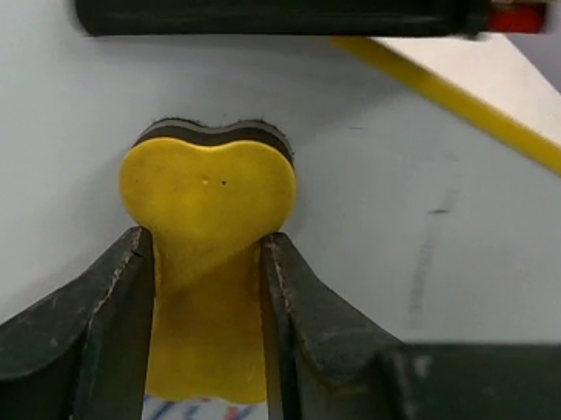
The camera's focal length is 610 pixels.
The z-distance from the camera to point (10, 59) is 138 millimetres.
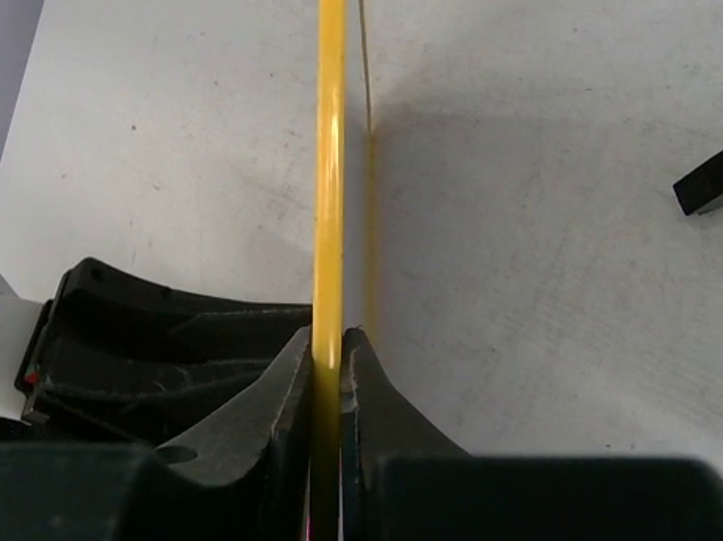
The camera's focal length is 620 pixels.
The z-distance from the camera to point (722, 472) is 223 millimetres.
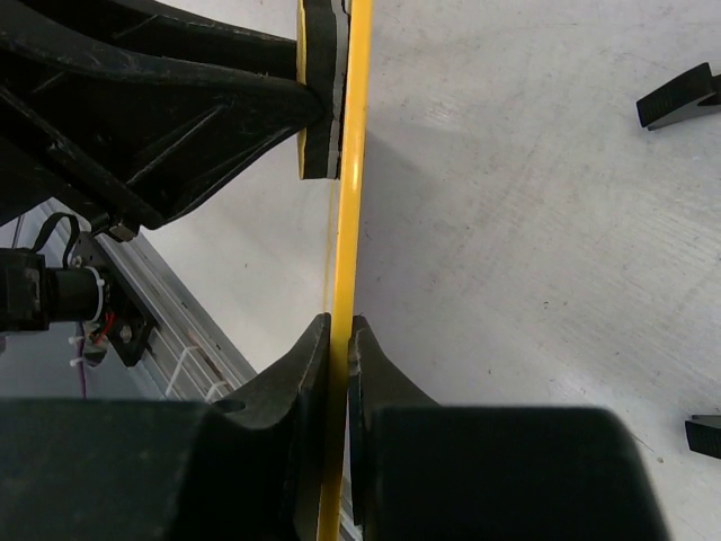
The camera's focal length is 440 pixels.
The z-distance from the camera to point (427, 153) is 286 millimetres.
